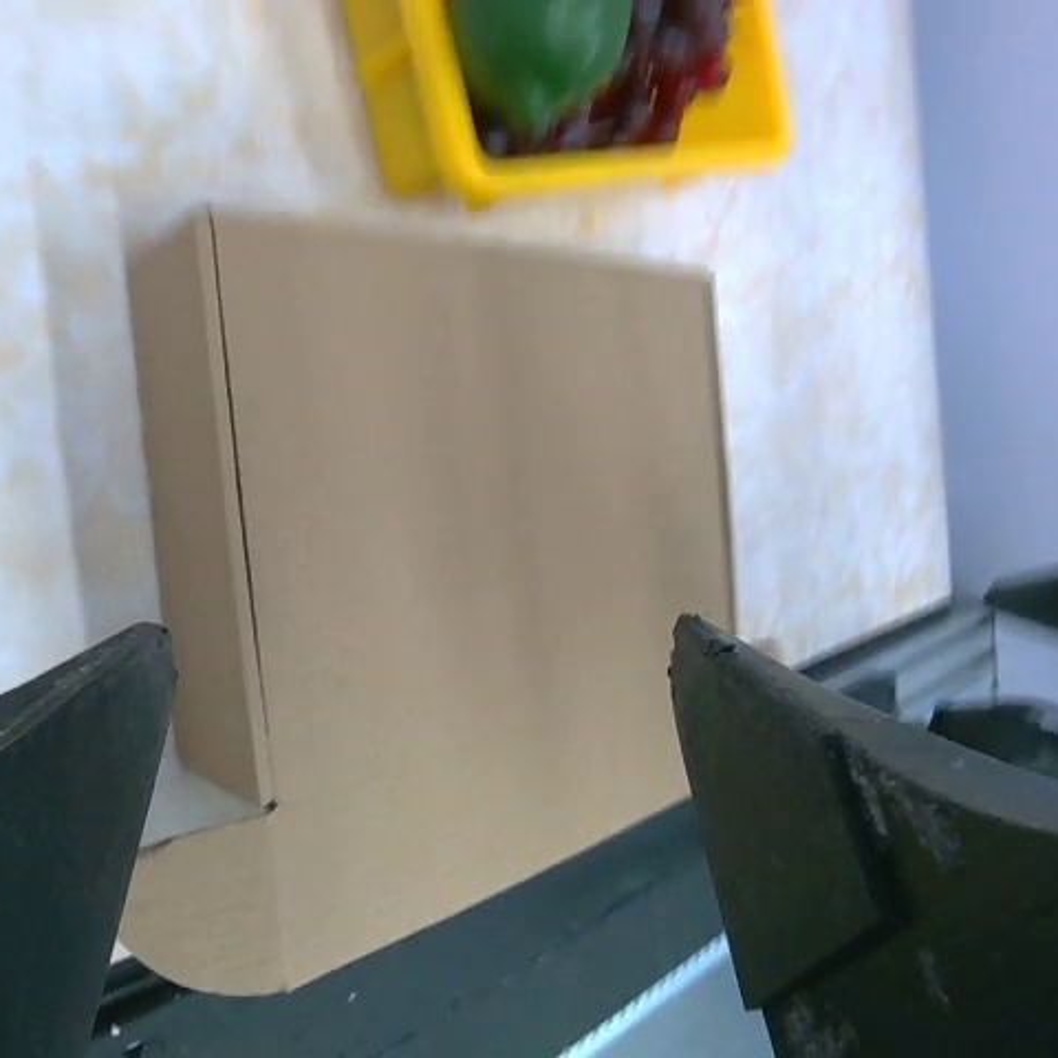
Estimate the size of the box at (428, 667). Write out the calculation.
Real span ≈ 24.1 cm
Edge pixels: (425, 925), (434, 235)
Span in the image = √((434 - 425)² + (925 - 235)²) = 690 px
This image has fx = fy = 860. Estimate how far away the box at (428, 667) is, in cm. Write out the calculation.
Depth = focal length · real span / span in the image = 860 · 24.1 / 690 = 30.0 cm
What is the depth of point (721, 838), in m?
0.123
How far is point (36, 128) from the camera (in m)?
0.283
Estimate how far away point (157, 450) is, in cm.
29.4
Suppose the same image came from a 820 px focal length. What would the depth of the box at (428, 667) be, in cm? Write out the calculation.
Depth = focal length · real span / span in the image = 820 · 24.1 / 690 = 28.6 cm
